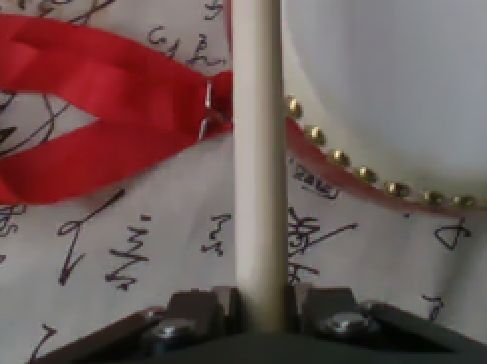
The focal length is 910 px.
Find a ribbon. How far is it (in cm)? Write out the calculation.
Position in the image: (157, 103)
Endpoints: (58, 201), (66, 24)
Apparent size = √((66 − 58)² + (201 − 24)²) = 177 px
Physical size ≈ 8.1 cm
Depth = focal length × physical size ÷ apparent size = 910 × 8.1 ÷ 177 = 41.6 cm
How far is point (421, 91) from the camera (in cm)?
32.2
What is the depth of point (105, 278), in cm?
42.7
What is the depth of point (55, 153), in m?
0.42
